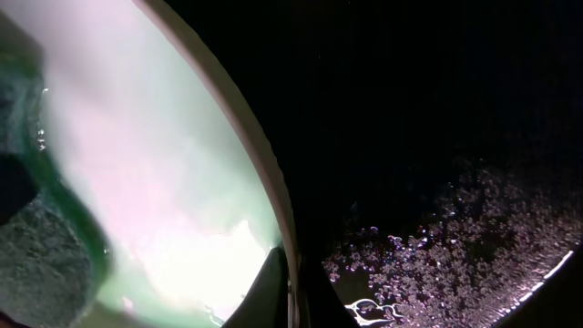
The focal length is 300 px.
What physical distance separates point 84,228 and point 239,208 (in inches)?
2.86

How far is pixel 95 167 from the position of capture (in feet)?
0.36

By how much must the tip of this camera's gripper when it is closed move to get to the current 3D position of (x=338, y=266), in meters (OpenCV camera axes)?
(0.017, 0.001, 0.007)

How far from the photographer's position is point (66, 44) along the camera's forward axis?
9.1 centimetres

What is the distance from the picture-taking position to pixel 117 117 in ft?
0.32

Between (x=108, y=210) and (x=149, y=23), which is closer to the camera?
(x=149, y=23)

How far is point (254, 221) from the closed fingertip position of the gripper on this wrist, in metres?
0.02

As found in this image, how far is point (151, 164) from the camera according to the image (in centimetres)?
10.2

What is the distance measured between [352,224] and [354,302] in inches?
1.30

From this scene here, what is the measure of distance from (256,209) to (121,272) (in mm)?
80

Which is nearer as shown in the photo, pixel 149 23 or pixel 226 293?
pixel 149 23

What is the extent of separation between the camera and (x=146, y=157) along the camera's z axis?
10.1 centimetres

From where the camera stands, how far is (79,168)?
0.365 feet

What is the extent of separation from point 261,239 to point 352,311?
4.4 centimetres

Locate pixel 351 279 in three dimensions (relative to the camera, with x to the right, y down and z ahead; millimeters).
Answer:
(22, 40, 102)

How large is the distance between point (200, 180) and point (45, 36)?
0.07m

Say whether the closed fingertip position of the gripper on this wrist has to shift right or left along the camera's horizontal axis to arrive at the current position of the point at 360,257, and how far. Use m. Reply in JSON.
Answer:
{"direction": "right", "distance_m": 0.024}

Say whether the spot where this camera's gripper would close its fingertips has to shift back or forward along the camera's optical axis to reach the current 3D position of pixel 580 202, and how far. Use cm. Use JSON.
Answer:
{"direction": "back", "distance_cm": 2.7}

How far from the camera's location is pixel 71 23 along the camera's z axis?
8.8 cm

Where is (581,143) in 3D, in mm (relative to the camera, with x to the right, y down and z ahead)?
(62, -4, 62)

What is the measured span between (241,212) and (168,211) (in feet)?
0.10

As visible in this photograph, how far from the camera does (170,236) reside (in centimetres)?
11.3

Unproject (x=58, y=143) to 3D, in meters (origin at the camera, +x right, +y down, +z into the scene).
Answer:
(-0.085, -0.007, 0.109)

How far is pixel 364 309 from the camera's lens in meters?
0.10

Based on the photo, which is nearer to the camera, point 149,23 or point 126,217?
point 149,23
